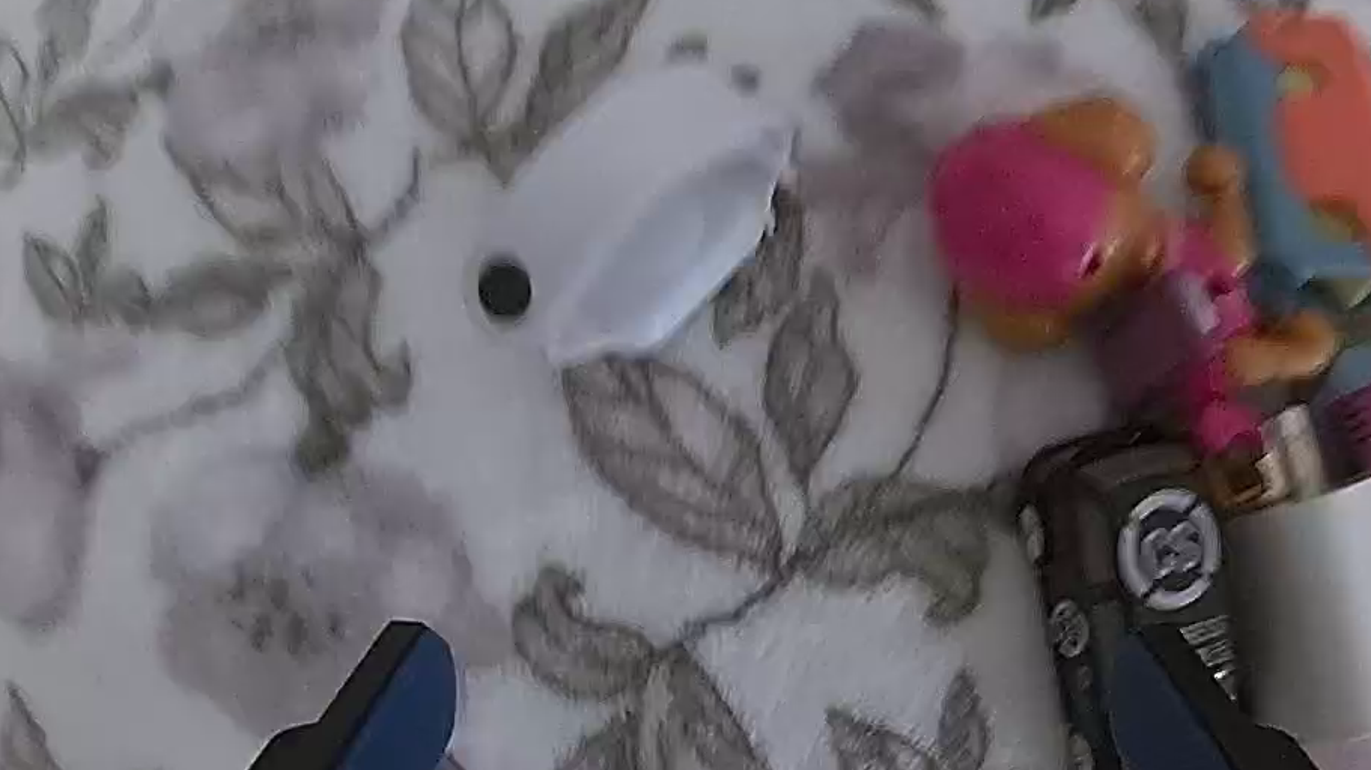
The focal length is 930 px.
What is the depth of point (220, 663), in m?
0.152
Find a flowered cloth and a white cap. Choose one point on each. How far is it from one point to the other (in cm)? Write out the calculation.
Flowered cloth: pixel (39, 366), depth ≈ 16.2 cm
White cap: pixel (641, 203), depth ≈ 12.9 cm
Gap across the image ≈ 15.1 cm
Depth gap = 16.2 - 12.9 = 3.3 cm
Straight-line distance = √(gap across the image² + depth gap²) = √(15.1² + 3.3²) = 15.5 cm
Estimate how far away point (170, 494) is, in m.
0.159
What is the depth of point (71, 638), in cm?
15.0
